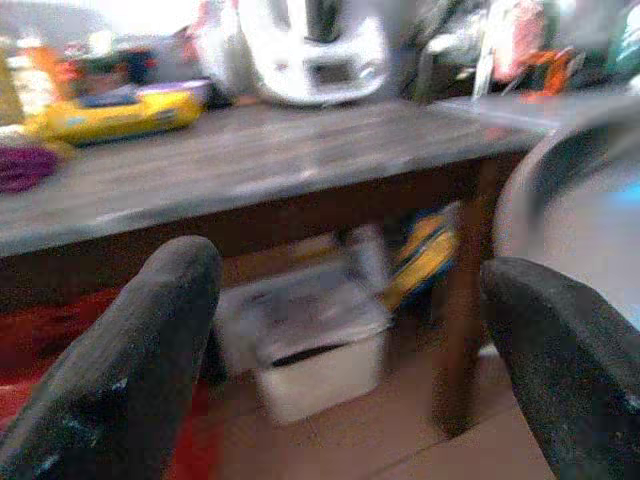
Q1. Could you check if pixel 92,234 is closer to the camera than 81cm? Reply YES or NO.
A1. YES

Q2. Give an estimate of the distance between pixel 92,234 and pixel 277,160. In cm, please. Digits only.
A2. 21.9

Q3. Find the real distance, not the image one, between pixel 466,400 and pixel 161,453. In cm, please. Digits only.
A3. 88.1

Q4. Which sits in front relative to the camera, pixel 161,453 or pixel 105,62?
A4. pixel 161,453

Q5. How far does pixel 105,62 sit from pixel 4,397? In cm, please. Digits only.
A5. 58.9

